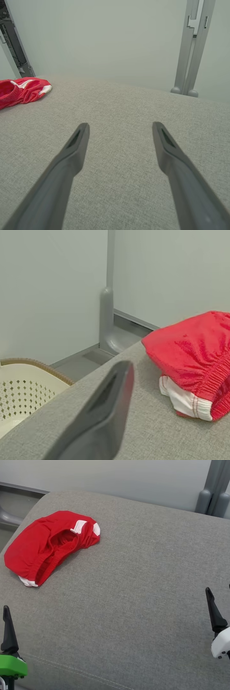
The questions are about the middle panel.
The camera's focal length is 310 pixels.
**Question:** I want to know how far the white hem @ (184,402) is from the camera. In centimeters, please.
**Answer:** 27.0 centimeters

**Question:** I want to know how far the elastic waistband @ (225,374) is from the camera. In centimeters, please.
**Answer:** 27.1 centimeters

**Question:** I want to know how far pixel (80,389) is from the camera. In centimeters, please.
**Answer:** 33.9 centimeters

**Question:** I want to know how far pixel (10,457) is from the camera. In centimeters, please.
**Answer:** 26.6 centimeters

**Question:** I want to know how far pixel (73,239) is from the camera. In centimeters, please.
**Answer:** 70.5 centimeters

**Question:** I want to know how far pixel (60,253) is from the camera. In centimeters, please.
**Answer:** 69.8 centimeters

